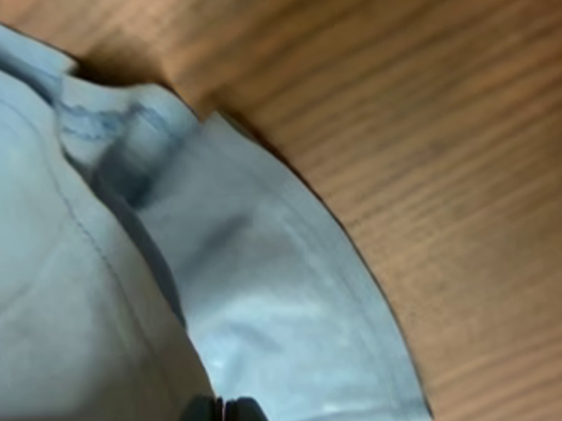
camera-to-point [255, 352] distance:
21.6 cm
point [60, 44] depth (from camera):
15.7 cm
dist point [253, 301] to point [60, 44]:
10.8 cm
front-most of point [386, 36], point [253, 301]:
Point [386, 36]
point [247, 289] range from camera:
19.8 cm
depth at point [240, 104]:
17.0 cm
point [545, 89] distance to camera:
17.6 cm
